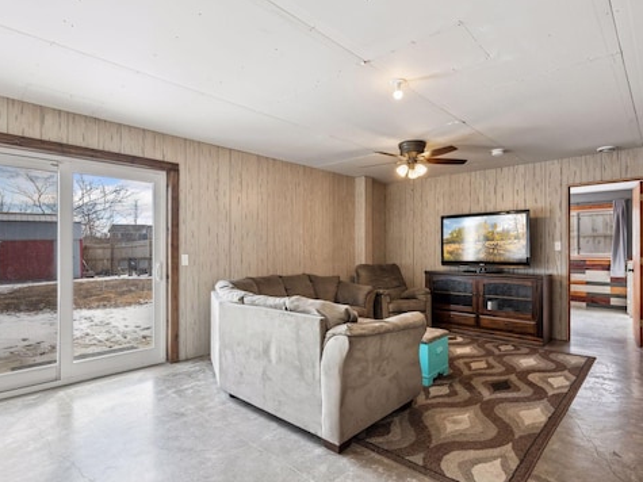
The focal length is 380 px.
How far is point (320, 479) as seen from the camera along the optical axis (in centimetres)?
205

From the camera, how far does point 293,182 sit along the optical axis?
18.5 feet

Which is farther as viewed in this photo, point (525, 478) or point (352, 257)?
point (352, 257)

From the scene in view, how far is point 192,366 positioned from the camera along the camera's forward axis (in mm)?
4062

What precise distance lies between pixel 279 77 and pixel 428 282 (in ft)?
13.6

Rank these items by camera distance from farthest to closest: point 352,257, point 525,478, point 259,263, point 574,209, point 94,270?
1. point 574,209
2. point 352,257
3. point 259,263
4. point 94,270
5. point 525,478

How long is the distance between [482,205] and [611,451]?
4133 millimetres

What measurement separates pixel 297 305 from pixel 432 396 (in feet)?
5.00

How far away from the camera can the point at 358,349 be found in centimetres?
237

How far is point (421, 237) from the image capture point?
659cm

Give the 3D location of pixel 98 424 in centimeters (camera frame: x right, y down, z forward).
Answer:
(-162, 133, 270)

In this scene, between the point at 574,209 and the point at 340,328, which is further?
the point at 574,209

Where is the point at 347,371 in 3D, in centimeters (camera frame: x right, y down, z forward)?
(16, 81, 232)

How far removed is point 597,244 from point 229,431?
8810 mm

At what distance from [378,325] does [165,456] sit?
1.56 m

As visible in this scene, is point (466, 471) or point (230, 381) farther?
point (230, 381)

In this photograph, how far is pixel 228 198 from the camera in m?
4.78

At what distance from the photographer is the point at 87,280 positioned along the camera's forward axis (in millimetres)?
3696

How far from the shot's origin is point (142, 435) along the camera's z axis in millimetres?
2549

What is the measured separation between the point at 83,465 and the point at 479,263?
530 centimetres

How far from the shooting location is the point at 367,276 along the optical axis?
19.8ft

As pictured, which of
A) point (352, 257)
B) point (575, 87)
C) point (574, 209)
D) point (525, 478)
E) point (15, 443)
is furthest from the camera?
point (574, 209)

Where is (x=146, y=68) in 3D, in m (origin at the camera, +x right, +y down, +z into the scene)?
(-1.23, -1.21, 2.69)
